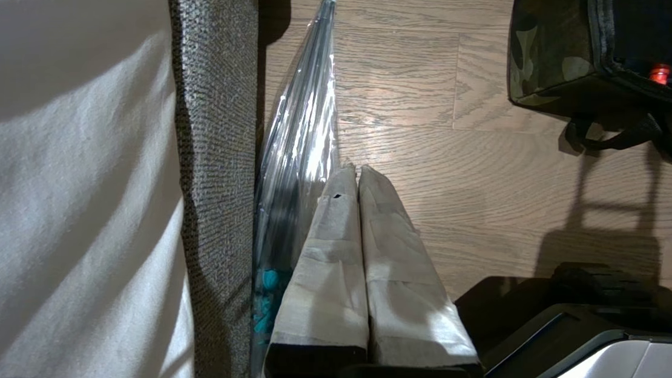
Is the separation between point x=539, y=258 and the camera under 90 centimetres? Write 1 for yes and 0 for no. 1
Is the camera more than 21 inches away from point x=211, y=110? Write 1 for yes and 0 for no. 0
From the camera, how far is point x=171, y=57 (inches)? 8.7 inches.
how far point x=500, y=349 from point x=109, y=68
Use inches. 17.1 inches.
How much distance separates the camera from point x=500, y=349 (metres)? 0.418 metres.
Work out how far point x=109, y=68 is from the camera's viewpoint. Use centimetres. 15.6 centimetres.
